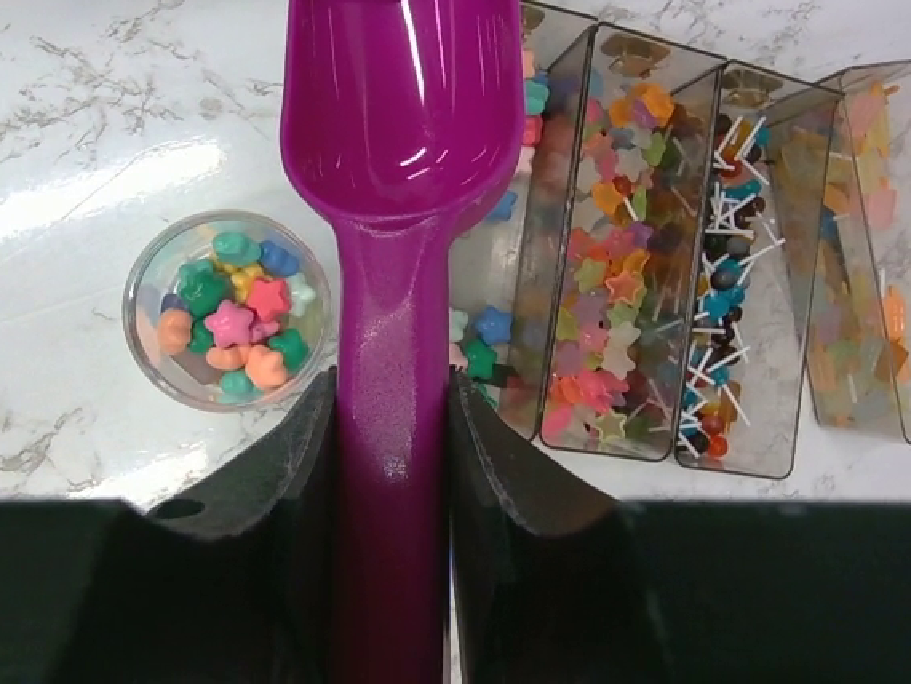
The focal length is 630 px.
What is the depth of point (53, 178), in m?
0.333
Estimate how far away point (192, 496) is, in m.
0.077
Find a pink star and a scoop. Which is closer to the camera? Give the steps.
Pink star: at (232, 320), depth: about 31.1 cm
Scoop: at (401, 80), depth: about 15.9 cm
Compare the depths: 15.9 < 31.1
Closer to the camera: scoop
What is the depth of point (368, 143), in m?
0.153
